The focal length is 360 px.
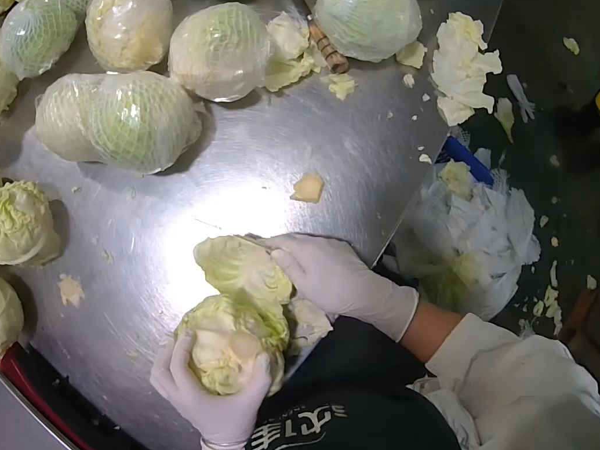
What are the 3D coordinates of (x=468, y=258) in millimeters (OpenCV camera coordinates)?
(470, 91, 908)

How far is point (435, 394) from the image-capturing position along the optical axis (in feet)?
0.886

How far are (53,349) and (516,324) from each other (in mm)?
1531

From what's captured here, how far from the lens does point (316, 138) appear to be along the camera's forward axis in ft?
1.466

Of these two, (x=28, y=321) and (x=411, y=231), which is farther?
(x=411, y=231)

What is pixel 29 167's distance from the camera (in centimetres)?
42.4

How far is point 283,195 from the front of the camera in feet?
1.458

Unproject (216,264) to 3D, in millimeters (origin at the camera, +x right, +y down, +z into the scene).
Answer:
(-97, 47, 412)

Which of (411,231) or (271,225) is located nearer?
(271,225)

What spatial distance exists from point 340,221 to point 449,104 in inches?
8.98

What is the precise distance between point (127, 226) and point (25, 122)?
0.855 feet

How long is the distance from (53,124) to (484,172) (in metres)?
1.081

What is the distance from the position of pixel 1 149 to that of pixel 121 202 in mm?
258

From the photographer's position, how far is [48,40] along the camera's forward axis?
1.146 feet

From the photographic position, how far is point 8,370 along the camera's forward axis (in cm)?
33.1

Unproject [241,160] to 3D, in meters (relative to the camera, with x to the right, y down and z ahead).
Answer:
(-0.073, -0.082, 0.442)

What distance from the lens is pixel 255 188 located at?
44.3 cm

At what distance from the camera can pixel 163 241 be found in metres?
0.429

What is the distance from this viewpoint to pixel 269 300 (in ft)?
1.319

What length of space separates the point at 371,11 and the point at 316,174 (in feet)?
0.682
